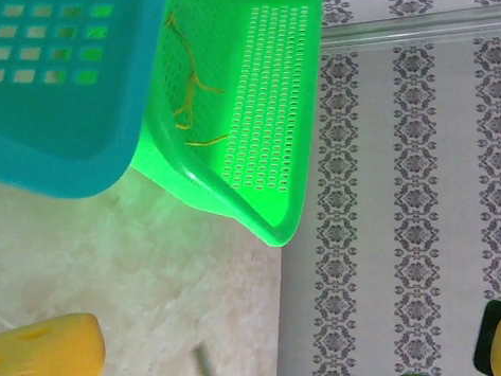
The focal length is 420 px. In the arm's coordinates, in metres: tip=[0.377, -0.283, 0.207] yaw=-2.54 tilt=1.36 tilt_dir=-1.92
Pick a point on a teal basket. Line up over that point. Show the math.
Teal basket: at (64, 3)
Going straight down, the gripper lands: left of the picture
Gap right in the picture: about 0.037 m
Gap up in the picture: about 0.123 m
Picture right, in the arm's axes = (cos(yaw), sin(yaw)) = (cos(-2.54), sin(-2.54)) = (-0.824, -0.566)
Picture up, in the arm's axes = (-sin(yaw), cos(yaw)) = (0.566, -0.824)
Move = gap right * picture right + gap up * picture up = 0.037 * (-0.824, -0.566) + 0.123 * (0.566, -0.824) = (0.039, -0.122) m
New position = tip + move = (0.377, -0.283) + (0.039, -0.122) = (0.416, -0.405) m
Distance to move = sqrt(0.039^2 + (-0.122)^2) = 0.128 m
Lined up already (within 0.02 m)? 0.128 >= 0.02, so no
